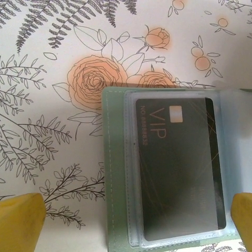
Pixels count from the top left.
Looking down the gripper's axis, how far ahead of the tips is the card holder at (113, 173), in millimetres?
29 mm.
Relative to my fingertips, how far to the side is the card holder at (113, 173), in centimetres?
1.9 cm to the left.
